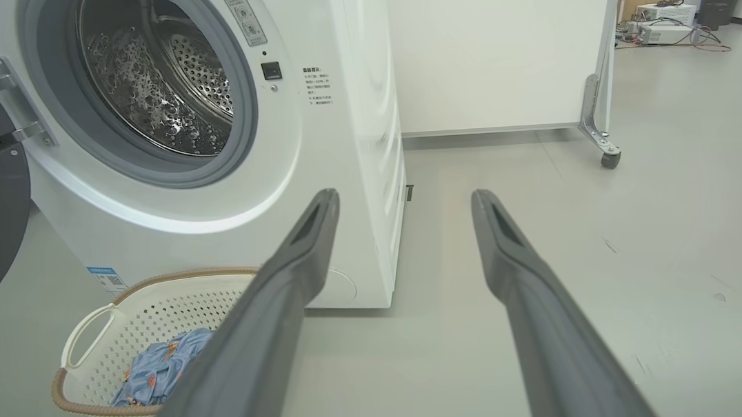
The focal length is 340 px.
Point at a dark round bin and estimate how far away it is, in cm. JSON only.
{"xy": [719, 0], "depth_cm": 224.3}
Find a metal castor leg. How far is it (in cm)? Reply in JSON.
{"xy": [599, 134], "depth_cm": 102.6}
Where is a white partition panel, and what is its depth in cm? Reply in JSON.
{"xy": [495, 23], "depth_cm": 95.1}
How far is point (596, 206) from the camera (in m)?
0.83
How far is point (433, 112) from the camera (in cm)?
109.4
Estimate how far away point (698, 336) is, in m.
0.52
